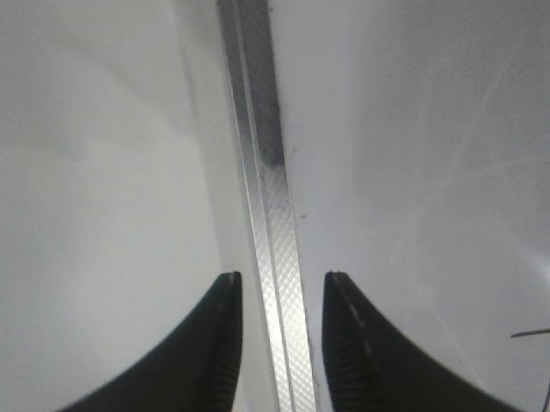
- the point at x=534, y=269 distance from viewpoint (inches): 7.5
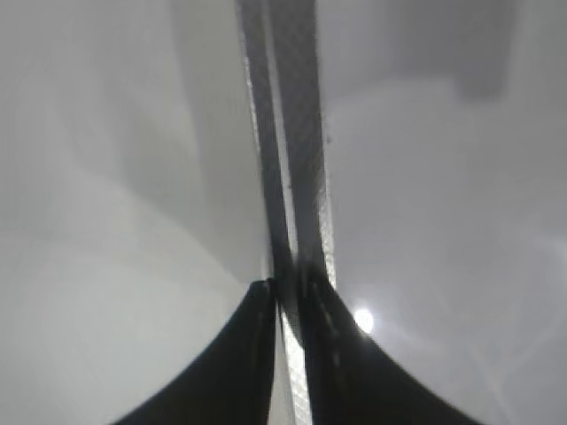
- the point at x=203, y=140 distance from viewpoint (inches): 4.6
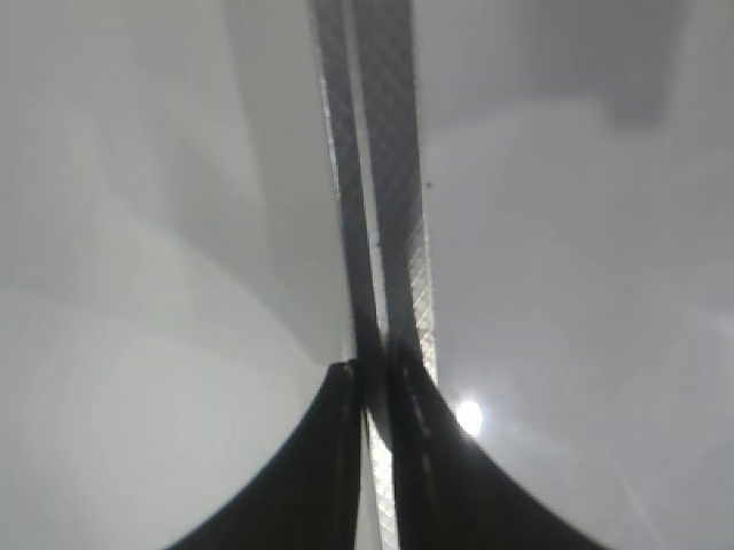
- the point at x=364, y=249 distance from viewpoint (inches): 4.6
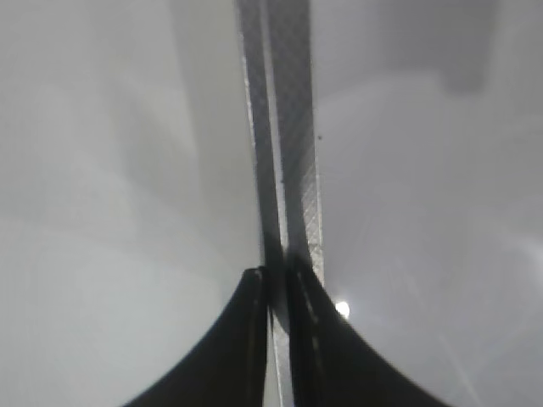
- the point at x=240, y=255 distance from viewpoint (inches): 5.1
